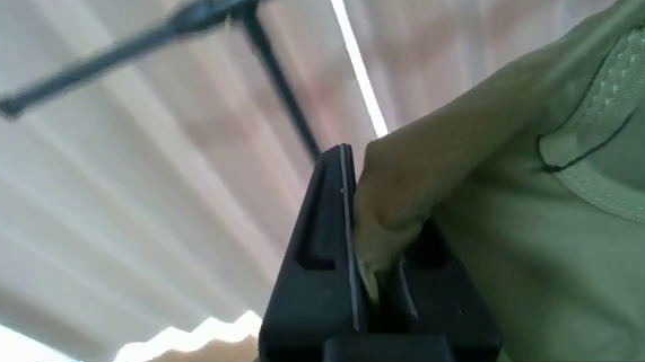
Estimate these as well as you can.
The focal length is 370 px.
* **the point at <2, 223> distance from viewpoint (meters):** 0.897
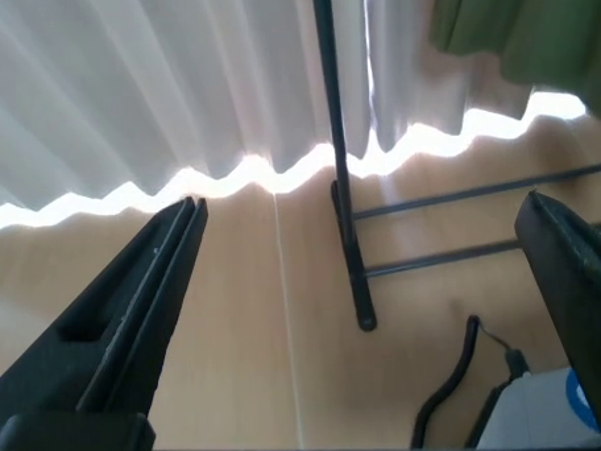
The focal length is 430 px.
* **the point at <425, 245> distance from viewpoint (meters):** 0.957
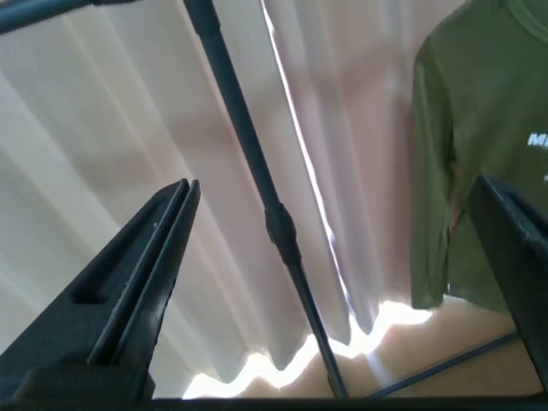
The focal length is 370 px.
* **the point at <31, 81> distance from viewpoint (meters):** 0.560
